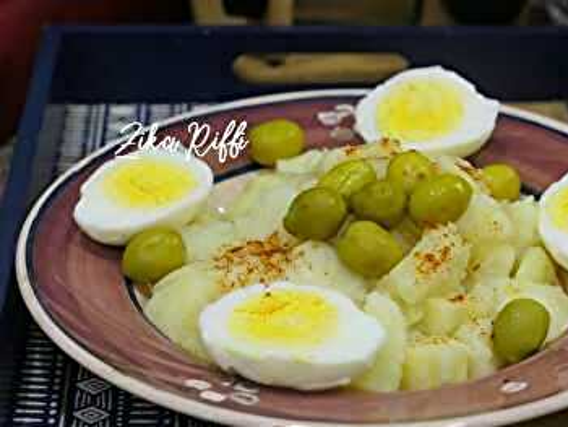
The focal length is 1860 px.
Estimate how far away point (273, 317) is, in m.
0.586
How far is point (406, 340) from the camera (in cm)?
60.1
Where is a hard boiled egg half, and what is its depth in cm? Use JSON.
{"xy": [291, 335], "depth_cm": 57.9}
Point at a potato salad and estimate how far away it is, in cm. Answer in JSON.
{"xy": [367, 247], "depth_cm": 61.2}
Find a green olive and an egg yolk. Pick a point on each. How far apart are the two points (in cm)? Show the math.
Green olive: pixel (369, 249), depth ≈ 61.2 cm
Egg yolk: pixel (283, 319), depth ≈ 58.4 cm
Offset across the image ≈ 3.4 cm
Depth offset = 61.2 - 58.4 = 2.8 cm
Distance = sqrt(offset across the image^2 + depth offset^2) = sqrt(3.4^2 + 2.8^2) = 4.4 cm
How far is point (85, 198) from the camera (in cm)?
65.9
